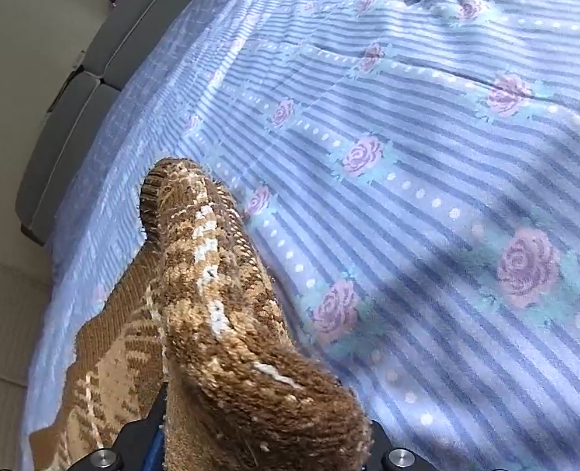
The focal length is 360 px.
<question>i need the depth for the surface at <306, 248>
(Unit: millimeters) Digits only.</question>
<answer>145</answer>
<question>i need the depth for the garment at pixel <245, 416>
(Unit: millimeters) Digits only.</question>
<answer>57</answer>
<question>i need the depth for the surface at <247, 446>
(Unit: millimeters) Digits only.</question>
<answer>57</answer>
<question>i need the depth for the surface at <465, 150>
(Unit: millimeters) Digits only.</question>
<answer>111</answer>
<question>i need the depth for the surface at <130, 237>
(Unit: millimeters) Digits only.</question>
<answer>320</answer>
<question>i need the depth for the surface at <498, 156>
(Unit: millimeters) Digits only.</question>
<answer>100</answer>
